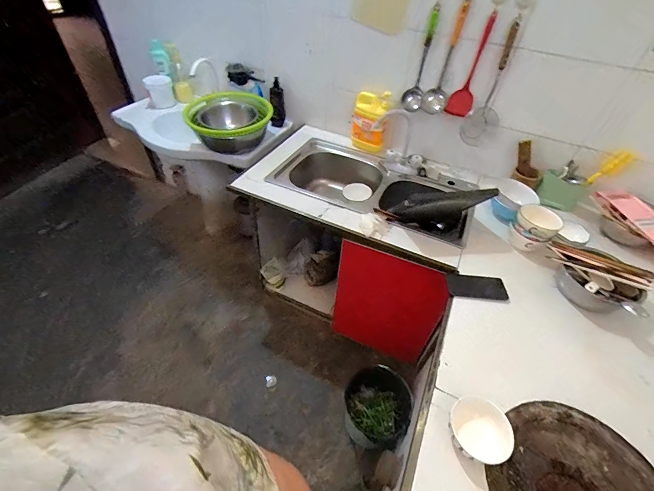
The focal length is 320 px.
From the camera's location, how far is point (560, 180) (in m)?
1.152

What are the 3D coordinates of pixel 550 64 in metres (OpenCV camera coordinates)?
(0.716, -0.578, 1.017)

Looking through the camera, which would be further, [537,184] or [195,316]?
[195,316]

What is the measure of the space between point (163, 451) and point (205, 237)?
197.8cm

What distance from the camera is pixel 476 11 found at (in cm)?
99.2

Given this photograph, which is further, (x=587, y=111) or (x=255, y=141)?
(x=255, y=141)

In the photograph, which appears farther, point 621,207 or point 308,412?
point 308,412

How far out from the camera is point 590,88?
1.004 m

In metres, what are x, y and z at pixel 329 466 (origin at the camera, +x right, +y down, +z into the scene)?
(0.010, 0.860, 1.234)

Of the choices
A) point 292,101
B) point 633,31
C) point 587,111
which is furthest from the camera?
point 292,101

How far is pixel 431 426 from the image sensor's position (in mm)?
634

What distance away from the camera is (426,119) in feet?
4.091

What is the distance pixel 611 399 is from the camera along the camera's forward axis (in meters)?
0.707

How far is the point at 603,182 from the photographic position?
1.110m

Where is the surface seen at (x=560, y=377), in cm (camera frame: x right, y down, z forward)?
(55.7, 31.6, 75.7)

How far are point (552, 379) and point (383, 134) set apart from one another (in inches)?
40.28

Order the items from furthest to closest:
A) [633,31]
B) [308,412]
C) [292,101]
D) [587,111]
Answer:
[292,101]
[308,412]
[587,111]
[633,31]

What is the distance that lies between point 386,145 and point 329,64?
45.0 centimetres

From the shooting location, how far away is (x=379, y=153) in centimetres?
140.9

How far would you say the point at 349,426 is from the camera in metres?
1.254

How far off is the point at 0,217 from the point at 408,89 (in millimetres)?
2348

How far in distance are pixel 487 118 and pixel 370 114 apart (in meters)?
0.448

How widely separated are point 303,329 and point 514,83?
134.7cm
